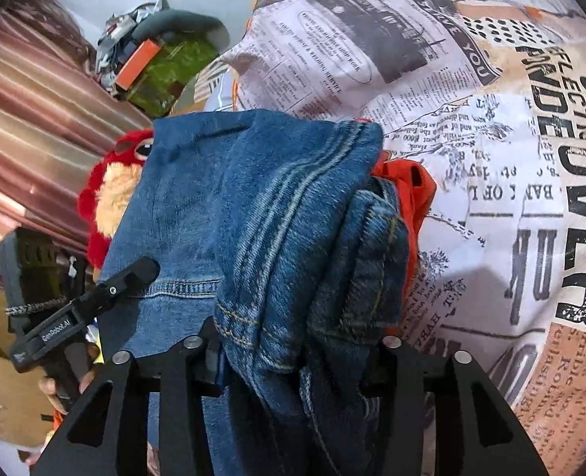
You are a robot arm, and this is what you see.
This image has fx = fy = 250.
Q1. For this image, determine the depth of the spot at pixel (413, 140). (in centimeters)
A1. Around 17.1 cm.

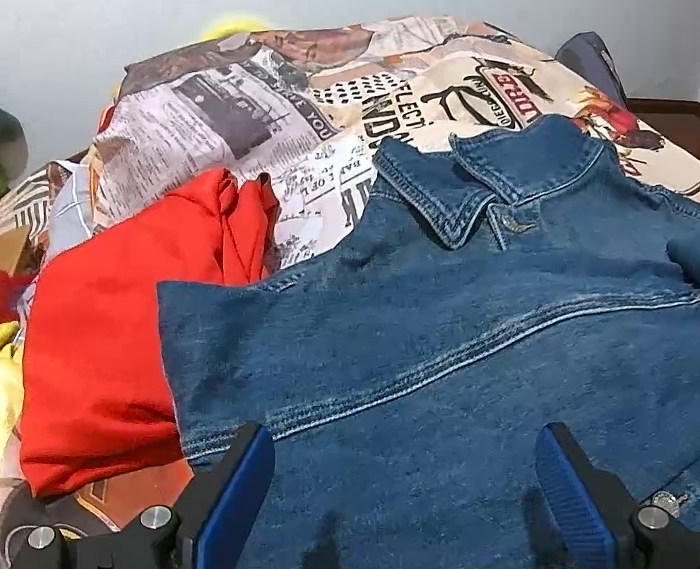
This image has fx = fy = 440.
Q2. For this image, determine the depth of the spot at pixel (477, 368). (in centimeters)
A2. Around 19.9 cm.

